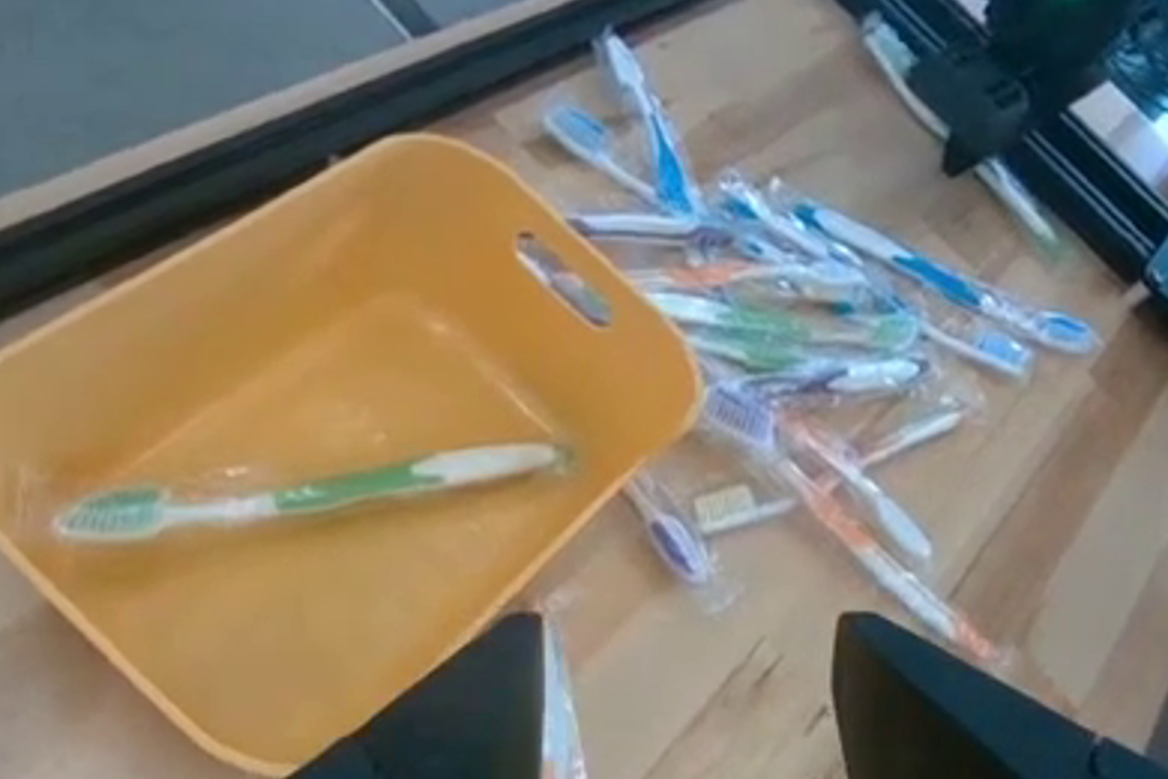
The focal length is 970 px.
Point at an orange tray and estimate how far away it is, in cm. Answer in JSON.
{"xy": [348, 340], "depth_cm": 38.1}
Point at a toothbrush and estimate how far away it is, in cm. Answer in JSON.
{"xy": [121, 516], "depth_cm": 29.4}
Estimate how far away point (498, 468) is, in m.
0.369
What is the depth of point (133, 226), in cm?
35.6
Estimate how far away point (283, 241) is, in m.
0.319
